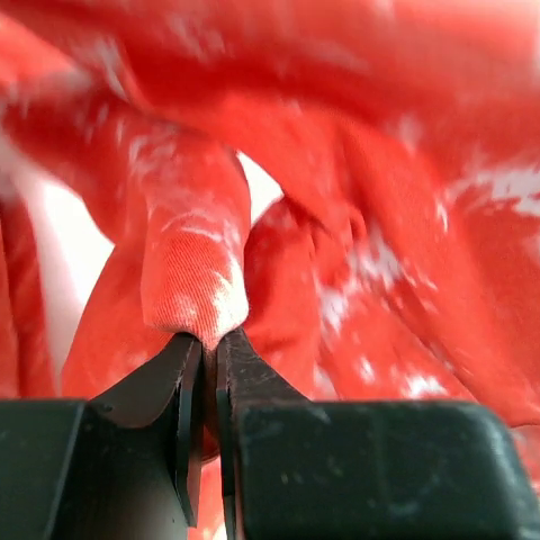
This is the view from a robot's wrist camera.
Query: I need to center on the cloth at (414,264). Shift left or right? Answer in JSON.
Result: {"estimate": "right"}
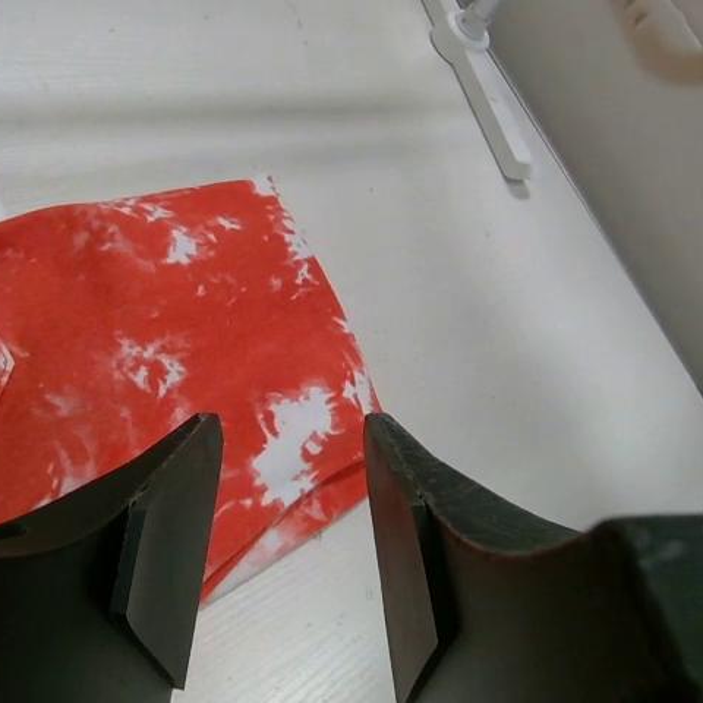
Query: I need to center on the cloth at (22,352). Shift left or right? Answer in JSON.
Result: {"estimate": "left"}
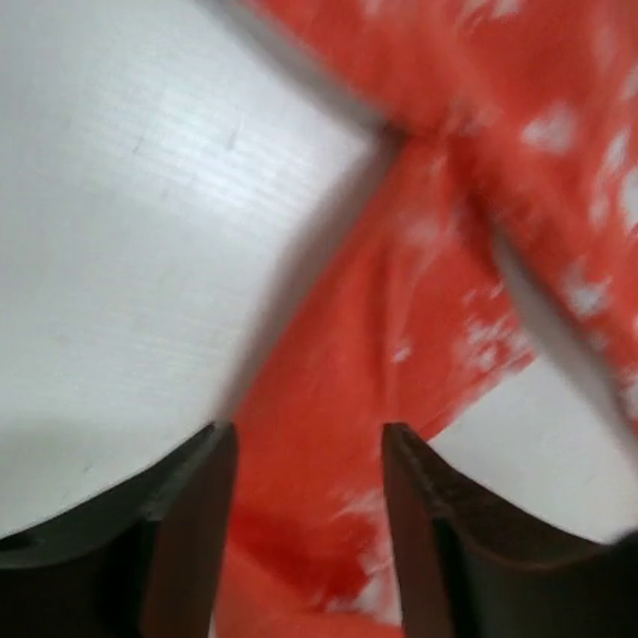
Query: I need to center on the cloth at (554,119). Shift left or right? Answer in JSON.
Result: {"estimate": "right"}
